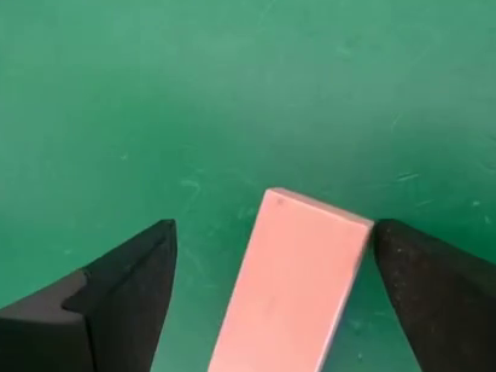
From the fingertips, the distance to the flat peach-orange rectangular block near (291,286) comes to 0.015 metres.
